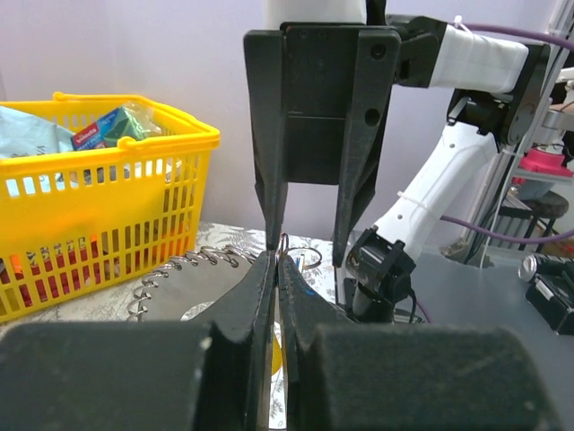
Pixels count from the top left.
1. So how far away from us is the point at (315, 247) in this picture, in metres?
0.741 metres
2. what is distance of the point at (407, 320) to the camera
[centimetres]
56.2 centimetres
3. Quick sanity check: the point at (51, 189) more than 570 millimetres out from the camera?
No
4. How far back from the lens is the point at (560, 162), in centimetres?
126.8 centimetres
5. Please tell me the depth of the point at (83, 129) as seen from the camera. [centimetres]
62.0 centimetres
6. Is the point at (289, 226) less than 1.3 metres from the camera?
Yes
